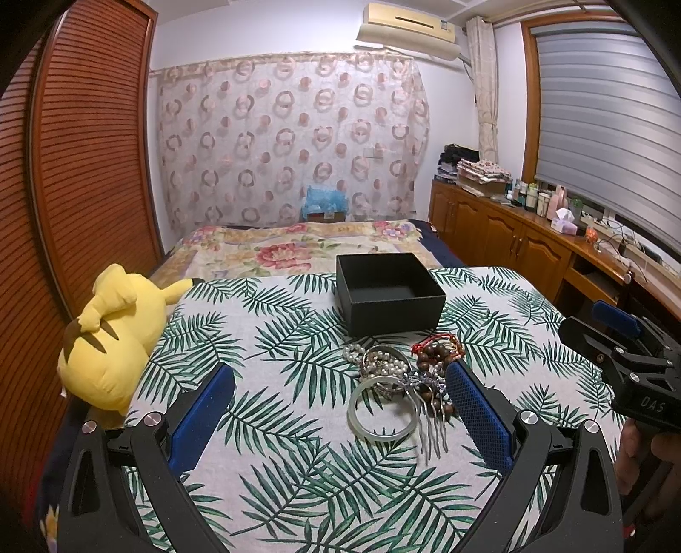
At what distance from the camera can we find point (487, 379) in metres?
0.270

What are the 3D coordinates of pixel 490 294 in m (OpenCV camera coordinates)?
(0.275, 0.008, 0.425)

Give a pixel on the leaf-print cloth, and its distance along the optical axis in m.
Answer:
[273, 340], 0.324 m

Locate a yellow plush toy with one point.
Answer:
(111, 336)

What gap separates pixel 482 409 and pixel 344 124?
2209mm

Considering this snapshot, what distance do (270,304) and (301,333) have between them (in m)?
0.082

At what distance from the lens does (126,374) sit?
41.1 centimetres

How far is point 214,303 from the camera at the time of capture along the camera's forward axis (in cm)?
38.5

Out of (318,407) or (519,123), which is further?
(519,123)

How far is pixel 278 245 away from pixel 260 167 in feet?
3.284

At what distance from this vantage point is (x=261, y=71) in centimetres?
144.3

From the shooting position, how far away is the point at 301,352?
31.0 cm

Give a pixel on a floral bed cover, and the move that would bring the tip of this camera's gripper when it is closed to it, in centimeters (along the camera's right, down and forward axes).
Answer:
(298, 242), offset (-21.6, -27.9, 119.8)

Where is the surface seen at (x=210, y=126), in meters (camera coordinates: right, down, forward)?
(-1.025, -1.297, 1.591)

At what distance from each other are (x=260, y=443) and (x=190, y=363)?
14.3 centimetres

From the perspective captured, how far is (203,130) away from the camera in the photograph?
1.595 meters

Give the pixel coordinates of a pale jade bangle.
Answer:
(382, 426)

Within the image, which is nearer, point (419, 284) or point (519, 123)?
point (419, 284)

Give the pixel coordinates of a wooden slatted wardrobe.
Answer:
(77, 170)

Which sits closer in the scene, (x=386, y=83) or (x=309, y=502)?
(x=309, y=502)

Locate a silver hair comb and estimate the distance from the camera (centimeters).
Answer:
(432, 430), 22.1 centimeters

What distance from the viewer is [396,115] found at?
5.874 feet

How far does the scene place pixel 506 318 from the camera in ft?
1.200
